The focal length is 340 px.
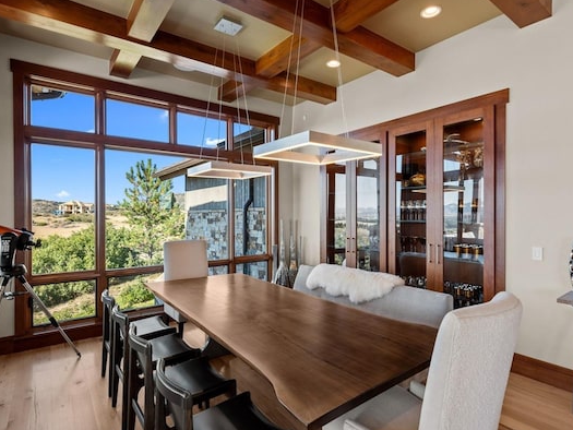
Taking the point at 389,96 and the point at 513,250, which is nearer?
the point at 513,250

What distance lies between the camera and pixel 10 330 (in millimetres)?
3587

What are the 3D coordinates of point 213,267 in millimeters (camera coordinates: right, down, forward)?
(-1052, 772, 4929)

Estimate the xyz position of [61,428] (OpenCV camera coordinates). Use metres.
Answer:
(-1.49, 1.42, 2.29)

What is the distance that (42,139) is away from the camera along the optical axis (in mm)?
3791

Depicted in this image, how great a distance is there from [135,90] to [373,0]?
10.0 feet

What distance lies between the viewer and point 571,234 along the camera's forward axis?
101 inches

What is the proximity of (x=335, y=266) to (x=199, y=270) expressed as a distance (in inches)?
64.6

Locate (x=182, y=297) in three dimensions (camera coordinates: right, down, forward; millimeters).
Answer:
(-842, 676, 2786)

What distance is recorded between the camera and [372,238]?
166 inches

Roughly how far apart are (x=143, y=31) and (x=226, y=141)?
84.2 inches

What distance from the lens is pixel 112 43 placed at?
10.4 feet

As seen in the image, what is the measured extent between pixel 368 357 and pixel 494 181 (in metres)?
2.33

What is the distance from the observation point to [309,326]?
201 cm

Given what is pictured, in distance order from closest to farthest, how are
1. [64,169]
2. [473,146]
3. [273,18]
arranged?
1. [273,18]
2. [473,146]
3. [64,169]

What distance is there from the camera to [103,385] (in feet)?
9.36

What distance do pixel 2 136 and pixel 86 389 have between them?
2632 mm

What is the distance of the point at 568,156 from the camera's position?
2586mm

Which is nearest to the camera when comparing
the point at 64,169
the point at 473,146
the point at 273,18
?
the point at 273,18

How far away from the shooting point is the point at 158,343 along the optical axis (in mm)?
2516

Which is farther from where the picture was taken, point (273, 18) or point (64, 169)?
point (64, 169)

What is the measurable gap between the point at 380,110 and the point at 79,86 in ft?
11.6
